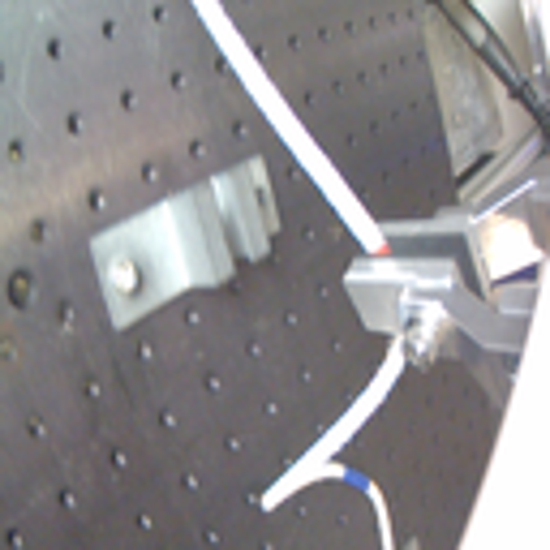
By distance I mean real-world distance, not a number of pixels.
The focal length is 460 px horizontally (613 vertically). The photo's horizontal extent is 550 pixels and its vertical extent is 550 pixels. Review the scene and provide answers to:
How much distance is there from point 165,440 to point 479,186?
0.407m

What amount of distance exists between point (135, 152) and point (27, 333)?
7.0 cm

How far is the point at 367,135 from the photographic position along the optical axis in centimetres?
26.8

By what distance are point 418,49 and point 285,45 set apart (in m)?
0.130

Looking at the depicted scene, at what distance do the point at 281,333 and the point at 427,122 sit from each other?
171 mm

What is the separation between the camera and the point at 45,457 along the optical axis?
156 millimetres

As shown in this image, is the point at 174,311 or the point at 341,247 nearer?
the point at 174,311

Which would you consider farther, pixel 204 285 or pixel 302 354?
pixel 302 354

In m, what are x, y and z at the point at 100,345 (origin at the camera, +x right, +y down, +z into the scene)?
(-0.068, 0.020, 0.172)

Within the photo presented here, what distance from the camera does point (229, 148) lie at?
209mm

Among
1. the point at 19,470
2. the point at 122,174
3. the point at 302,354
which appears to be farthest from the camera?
the point at 302,354

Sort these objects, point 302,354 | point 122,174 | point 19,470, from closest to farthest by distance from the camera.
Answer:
point 19,470 → point 122,174 → point 302,354

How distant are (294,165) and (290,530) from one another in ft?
0.473

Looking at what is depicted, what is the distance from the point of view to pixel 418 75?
30.5 centimetres

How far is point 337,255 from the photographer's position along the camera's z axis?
251mm

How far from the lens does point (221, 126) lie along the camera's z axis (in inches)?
8.12

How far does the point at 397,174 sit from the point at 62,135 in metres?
0.204

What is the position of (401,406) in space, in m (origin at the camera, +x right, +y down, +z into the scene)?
(0.084, 0.063, 0.287)

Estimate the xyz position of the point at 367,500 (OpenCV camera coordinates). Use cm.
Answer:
(5.9, 10.3, 26.6)

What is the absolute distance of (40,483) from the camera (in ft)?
0.508

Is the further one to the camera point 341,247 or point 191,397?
point 341,247

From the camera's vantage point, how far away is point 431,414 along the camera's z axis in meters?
0.308

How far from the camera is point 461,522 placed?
339mm
